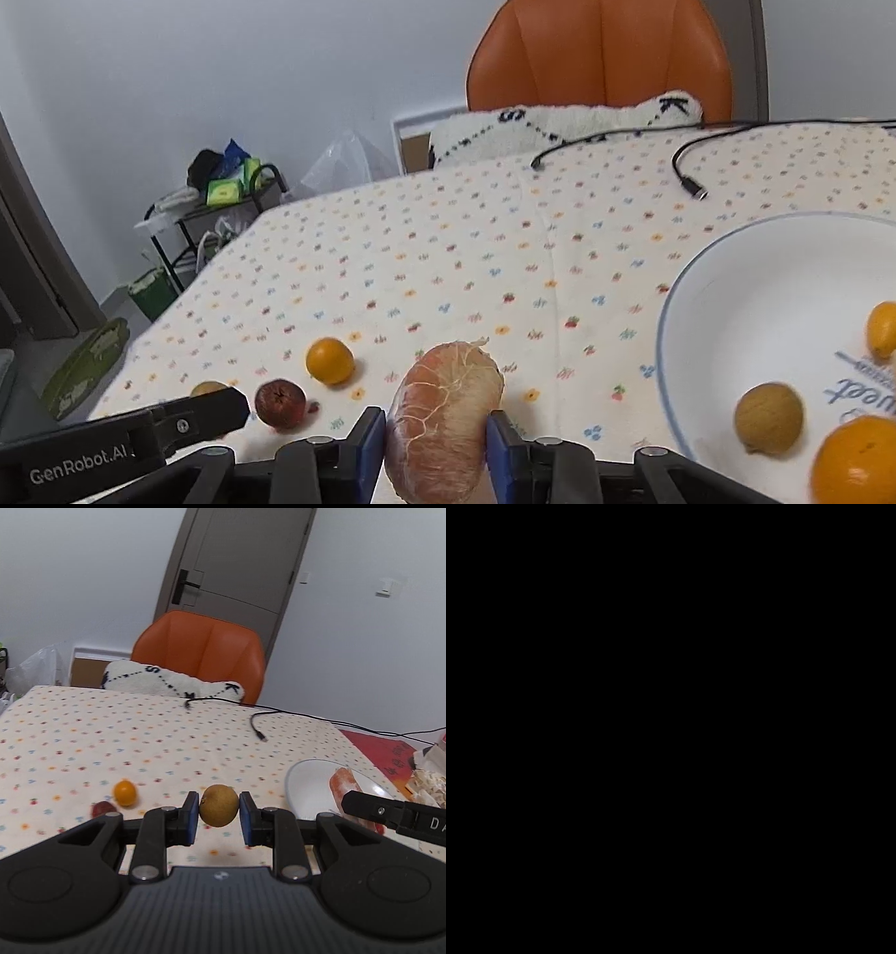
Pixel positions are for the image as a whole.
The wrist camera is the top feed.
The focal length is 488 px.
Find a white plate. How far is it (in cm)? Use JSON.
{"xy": [750, 277], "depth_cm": 19.6}
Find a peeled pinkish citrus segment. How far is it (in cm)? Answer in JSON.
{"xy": [444, 426], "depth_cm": 12.7}
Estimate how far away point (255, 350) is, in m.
0.30
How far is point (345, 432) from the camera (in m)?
0.23
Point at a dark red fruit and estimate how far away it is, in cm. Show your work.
Position in the image: (280, 403)
Opposite edges: (280, 378), (280, 429)
Span in pixels = 429 - 378 = 51 px
Real span ≈ 2.5 cm
Distance from the camera = focal length * real span / span in pixels = 488 * 2.5 / 51 = 23.9 cm
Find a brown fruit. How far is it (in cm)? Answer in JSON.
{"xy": [767, 418], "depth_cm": 13.6}
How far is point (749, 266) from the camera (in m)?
0.20
